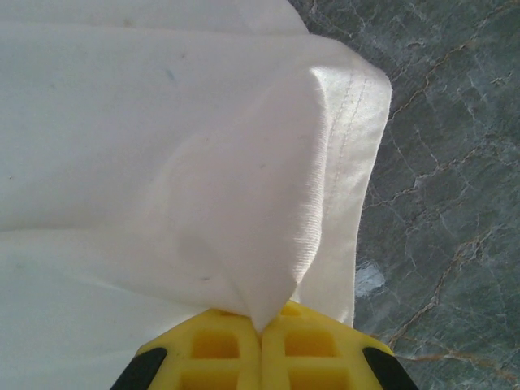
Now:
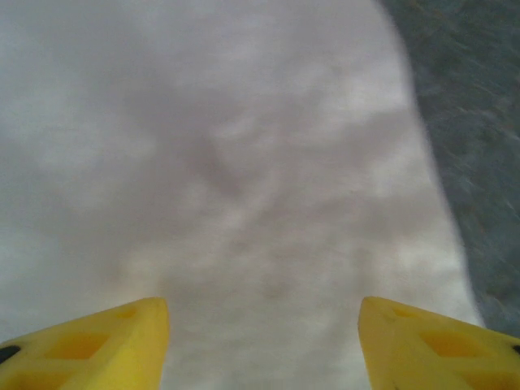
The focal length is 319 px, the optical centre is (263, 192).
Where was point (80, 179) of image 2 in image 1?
out of view
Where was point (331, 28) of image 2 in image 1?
out of view
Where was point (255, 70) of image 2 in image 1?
out of view
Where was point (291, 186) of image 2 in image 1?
out of view
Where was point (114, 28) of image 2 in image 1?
out of view
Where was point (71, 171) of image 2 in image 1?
out of view
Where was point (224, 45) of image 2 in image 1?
out of view
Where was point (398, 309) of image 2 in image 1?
on the gripper
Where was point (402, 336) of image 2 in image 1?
on the gripper
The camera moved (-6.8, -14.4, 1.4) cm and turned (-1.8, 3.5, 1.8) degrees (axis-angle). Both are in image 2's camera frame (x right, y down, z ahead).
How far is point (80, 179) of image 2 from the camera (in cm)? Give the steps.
Match in image 1: out of view, so can't triangulate
Estimated depth ≈ 9.8 cm
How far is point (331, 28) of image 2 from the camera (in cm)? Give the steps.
Match in image 1: out of view, so can't triangulate
Estimated depth ≈ 9.8 cm
